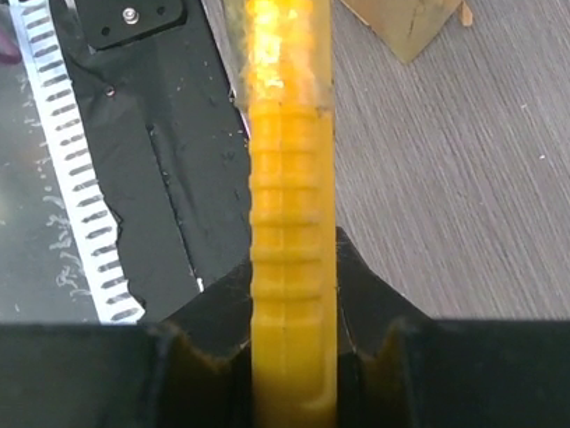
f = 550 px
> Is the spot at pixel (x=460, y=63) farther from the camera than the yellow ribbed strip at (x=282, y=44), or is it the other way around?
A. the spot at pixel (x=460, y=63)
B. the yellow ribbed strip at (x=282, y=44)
A
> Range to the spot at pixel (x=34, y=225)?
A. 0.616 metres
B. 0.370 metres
B
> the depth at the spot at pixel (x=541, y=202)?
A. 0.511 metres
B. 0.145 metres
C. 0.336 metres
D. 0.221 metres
C
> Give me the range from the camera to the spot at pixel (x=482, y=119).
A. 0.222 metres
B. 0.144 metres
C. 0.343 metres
C
